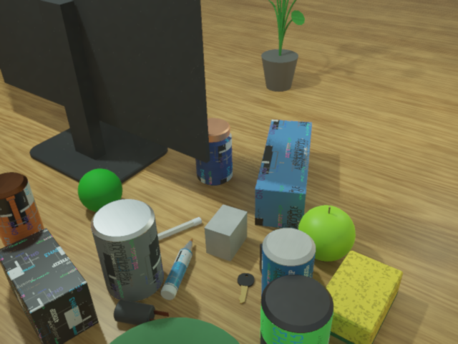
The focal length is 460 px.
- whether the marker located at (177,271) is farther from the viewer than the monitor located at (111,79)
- No
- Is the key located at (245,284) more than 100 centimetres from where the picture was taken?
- No
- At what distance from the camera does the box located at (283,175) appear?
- 67.1 centimetres
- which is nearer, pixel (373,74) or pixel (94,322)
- Pixel (94,322)
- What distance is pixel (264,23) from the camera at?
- 147.3 centimetres
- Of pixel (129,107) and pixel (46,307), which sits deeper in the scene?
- Pixel (129,107)
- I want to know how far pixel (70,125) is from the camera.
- 81.8 centimetres
